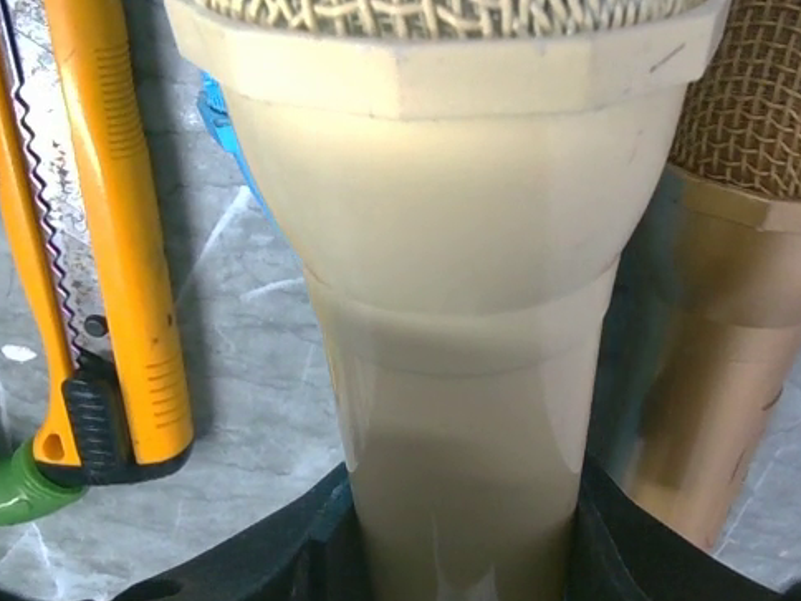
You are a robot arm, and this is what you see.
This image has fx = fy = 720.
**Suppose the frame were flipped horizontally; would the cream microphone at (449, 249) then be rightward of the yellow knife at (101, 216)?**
No

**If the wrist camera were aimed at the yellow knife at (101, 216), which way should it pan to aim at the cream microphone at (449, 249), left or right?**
Right

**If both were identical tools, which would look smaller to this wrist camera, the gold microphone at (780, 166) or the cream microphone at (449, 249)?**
The gold microphone

